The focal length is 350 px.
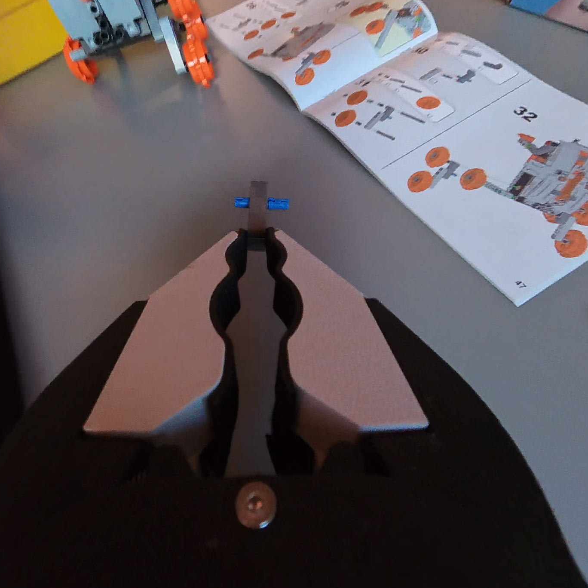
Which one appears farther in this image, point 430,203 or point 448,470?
point 430,203

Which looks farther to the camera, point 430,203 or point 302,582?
point 430,203

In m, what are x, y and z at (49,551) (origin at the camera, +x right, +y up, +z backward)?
(-0.032, -0.034, -0.046)

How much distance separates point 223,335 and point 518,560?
0.205 feet

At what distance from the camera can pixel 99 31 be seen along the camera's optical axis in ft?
0.74

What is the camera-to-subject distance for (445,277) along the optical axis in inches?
7.13

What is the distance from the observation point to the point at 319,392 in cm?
7.3

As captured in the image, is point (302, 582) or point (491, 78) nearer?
point (302, 582)

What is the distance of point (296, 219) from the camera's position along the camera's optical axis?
20.8cm

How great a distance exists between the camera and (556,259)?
0.578 ft

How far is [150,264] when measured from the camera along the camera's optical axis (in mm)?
209

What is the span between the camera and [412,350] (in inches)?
3.32

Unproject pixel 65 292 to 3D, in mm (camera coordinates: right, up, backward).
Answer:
(-147, 2, -209)

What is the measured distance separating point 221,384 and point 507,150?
8.53 inches

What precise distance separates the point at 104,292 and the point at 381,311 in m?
0.18

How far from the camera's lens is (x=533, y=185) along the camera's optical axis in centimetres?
19.4

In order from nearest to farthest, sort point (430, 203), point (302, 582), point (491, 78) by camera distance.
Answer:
point (302, 582), point (430, 203), point (491, 78)

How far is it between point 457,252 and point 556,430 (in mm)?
84

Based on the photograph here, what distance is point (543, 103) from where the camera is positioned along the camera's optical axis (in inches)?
8.48

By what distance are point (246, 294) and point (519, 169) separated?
166 millimetres

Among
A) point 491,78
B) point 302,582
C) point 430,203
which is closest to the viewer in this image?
point 302,582

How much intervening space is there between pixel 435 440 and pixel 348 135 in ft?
0.66

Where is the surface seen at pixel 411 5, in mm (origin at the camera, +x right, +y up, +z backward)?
(88, 220, -253)
